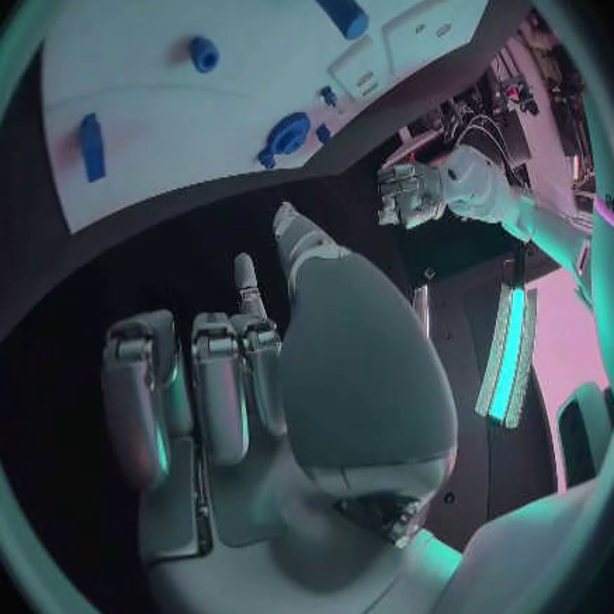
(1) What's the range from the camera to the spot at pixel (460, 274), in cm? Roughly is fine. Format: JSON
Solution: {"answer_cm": 223}
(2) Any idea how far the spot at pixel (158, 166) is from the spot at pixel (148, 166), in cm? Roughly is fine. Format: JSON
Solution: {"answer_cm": 1}
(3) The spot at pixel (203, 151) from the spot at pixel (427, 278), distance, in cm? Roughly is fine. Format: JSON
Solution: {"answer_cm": 304}
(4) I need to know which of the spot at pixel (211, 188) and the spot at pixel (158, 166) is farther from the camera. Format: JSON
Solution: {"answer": "spot at pixel (211, 188)"}
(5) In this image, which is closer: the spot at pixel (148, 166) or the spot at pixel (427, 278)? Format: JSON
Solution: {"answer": "spot at pixel (148, 166)"}
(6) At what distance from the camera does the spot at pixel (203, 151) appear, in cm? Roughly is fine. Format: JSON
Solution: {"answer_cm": 14}
